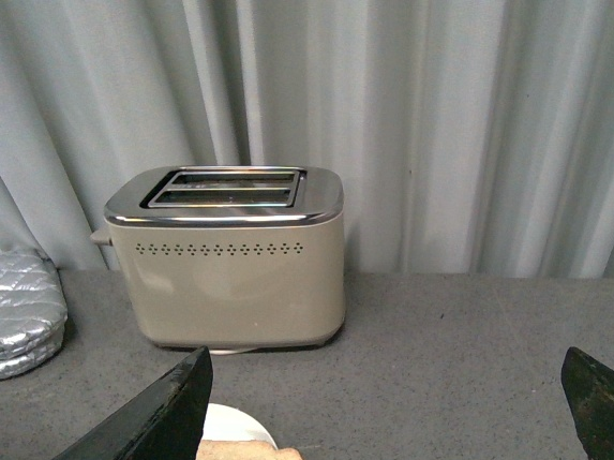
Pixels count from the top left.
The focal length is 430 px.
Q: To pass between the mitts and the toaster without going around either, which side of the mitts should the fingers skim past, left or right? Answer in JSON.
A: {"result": "right"}
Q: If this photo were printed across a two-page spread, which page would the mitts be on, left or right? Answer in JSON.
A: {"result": "left"}
